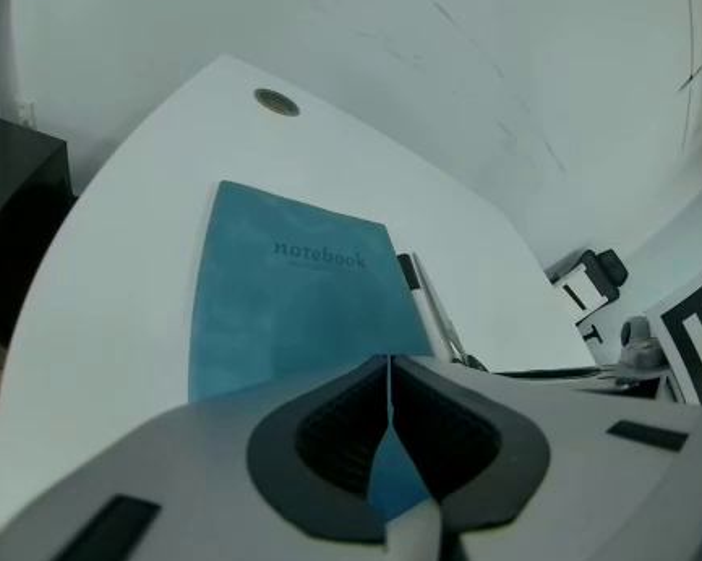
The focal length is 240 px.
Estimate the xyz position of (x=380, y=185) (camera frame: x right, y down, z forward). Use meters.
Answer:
(0.037, -0.127, 0.308)

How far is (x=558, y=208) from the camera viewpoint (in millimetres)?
1061

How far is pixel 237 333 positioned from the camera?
0.393ft

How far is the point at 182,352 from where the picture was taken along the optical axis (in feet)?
0.361

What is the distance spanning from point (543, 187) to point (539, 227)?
1.229 ft

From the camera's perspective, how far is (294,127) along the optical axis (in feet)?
0.890

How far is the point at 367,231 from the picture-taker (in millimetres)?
219

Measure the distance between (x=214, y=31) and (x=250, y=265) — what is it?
0.617 meters

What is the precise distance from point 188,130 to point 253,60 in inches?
17.82

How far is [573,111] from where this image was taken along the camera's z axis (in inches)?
21.96

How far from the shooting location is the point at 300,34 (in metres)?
0.384

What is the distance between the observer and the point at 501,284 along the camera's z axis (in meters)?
0.361

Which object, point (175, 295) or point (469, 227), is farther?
point (469, 227)

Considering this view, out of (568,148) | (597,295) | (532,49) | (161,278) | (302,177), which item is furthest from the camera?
(597,295)

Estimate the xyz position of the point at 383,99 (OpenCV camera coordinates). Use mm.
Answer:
(76, -483, 541)

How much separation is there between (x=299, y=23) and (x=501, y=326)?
2.319 feet

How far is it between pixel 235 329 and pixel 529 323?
41.4 centimetres

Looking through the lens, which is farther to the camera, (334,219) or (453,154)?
(453,154)

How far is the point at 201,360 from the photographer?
0.105 m

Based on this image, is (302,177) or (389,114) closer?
(302,177)

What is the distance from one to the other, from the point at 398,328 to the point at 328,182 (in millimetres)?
167

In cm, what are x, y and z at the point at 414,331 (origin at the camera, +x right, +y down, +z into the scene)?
(4.7, 3.9, 18.1)

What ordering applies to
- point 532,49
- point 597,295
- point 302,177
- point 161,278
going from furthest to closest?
point 597,295
point 532,49
point 302,177
point 161,278
